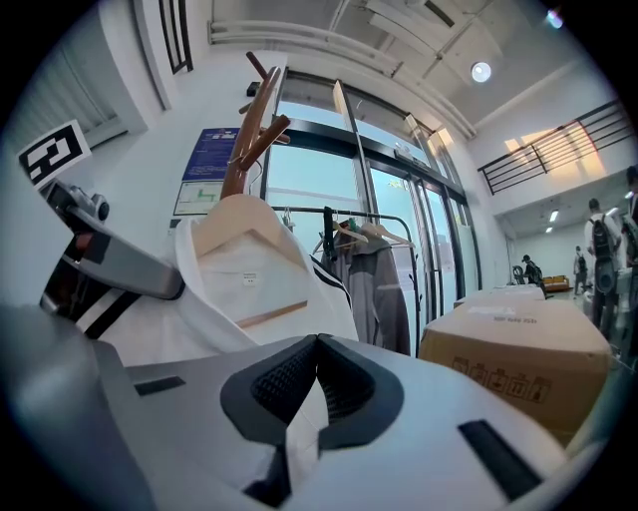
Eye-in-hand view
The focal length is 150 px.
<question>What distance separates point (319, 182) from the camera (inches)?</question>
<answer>49.2</answer>
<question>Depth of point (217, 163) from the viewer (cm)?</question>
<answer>67.3</answer>
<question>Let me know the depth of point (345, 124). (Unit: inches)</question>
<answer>58.1</answer>
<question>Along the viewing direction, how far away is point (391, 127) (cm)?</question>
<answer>190.0</answer>
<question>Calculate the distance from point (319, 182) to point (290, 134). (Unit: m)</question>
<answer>0.553</answer>
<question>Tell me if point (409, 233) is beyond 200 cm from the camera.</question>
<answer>Nope.</answer>
